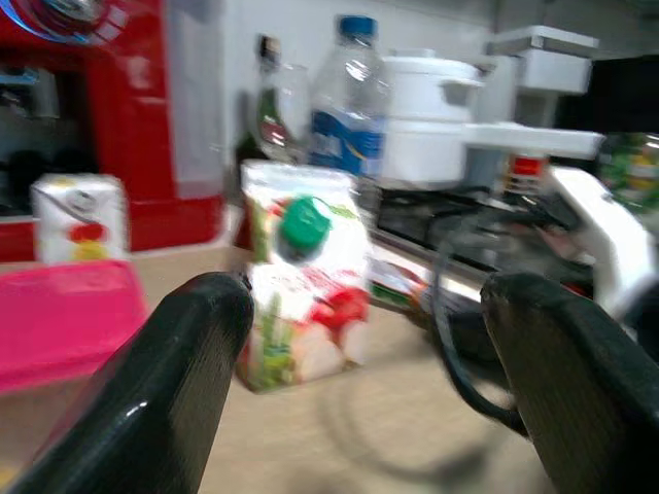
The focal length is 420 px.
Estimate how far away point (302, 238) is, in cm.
21.4
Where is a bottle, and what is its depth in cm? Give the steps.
Location: (351, 87)
Endpoints: (312, 110), (385, 117)
Size in the image = √((385 − 312)² + (117 − 110)²) = 73 px
Real size ≈ 5.9 cm
Depth = focal length × real size ÷ size in the image = 420 × 5.9 ÷ 73 = 33.9 cm
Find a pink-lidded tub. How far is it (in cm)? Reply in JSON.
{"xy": [67, 314], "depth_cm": 15.8}
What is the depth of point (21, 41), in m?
0.316
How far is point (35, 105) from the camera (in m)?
0.378
